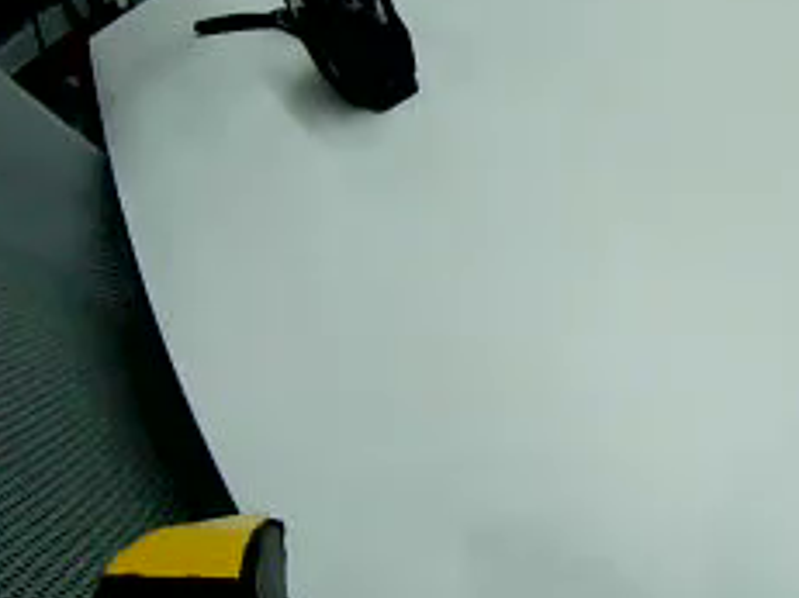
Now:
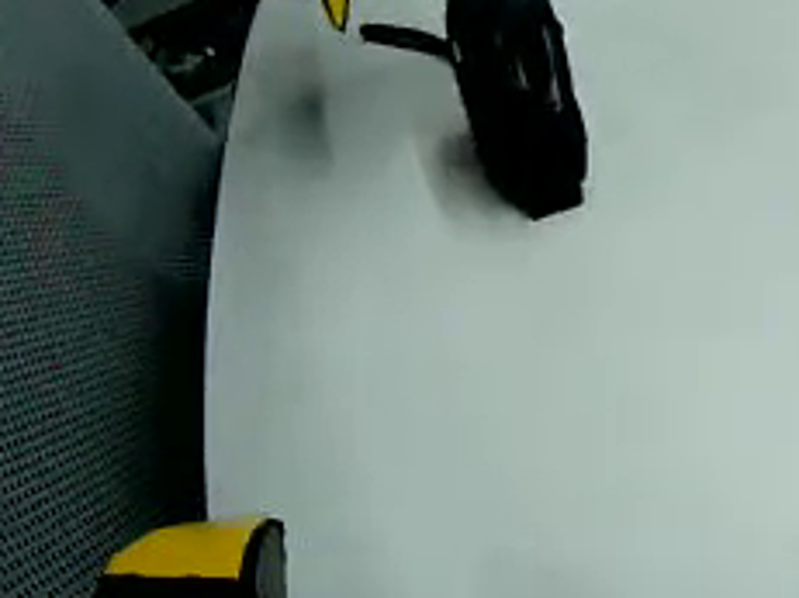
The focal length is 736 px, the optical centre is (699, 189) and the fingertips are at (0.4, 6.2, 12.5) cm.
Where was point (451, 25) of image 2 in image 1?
out of view
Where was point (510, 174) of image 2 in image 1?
[351, 83]
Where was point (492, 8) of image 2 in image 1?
out of view
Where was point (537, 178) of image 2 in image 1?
[377, 79]
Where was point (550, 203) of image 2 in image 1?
[391, 97]
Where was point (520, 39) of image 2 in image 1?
out of view
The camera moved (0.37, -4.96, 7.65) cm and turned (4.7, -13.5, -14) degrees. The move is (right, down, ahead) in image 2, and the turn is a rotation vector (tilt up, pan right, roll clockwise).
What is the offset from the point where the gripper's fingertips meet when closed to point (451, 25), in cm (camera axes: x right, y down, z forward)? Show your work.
Match in image 1: out of view, so can't triangulate
Estimated depth ≈ 29.5 cm
Right of the camera ≈ -10.5 cm
Down from the camera ≈ -7.0 cm
Offset = (right, down, depth) - fingertips = (-10.5, -7.0, 29.5) - (0.4, 6.2, 12.5) = (-10.9, -13.2, 17.0) cm
Between the fingers? no
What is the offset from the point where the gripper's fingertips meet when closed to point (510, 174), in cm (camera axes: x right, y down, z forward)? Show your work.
Match in image 1: (351, 83)
Lens distortion: too large to triangulate
Estimated depth ≈ 30.0 cm
Right of the camera ≈ -7.9 cm
Down from the camera ≈ -0.6 cm
Offset = (right, down, depth) - fingertips = (-7.9, -0.6, 30.0) - (0.4, 6.2, 12.5) = (-8.3, -6.8, 17.5) cm
Between the fingers? no
